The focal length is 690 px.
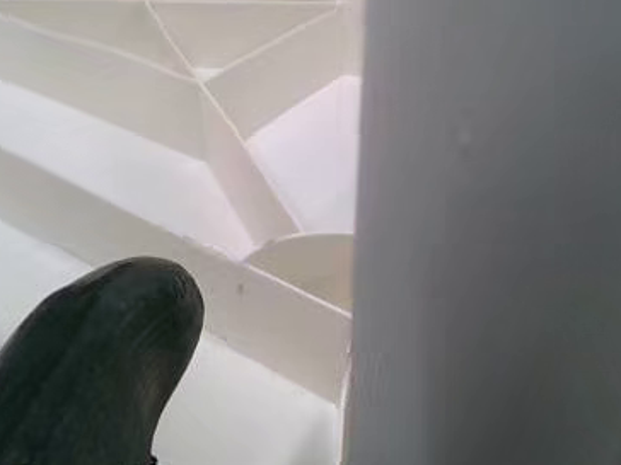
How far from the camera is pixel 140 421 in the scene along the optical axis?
0.076 meters

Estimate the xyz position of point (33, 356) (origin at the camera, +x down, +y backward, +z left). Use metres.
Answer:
(0.012, -0.068, 0.027)

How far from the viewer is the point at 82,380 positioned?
0.066 metres

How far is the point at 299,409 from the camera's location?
0.457 ft

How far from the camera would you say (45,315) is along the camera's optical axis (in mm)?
74

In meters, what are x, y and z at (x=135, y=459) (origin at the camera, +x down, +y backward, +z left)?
(0.024, -0.076, 0.019)

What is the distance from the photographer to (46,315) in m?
0.074

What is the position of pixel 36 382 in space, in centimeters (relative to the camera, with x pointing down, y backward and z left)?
(1.4, -6.5, 2.5)

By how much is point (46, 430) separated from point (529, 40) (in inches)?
1.98

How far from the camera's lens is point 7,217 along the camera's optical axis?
0.188 m

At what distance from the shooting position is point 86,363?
6.8 centimetres

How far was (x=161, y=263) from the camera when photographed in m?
0.093

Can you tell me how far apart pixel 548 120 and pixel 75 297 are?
0.053m

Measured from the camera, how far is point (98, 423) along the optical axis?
0.216ft
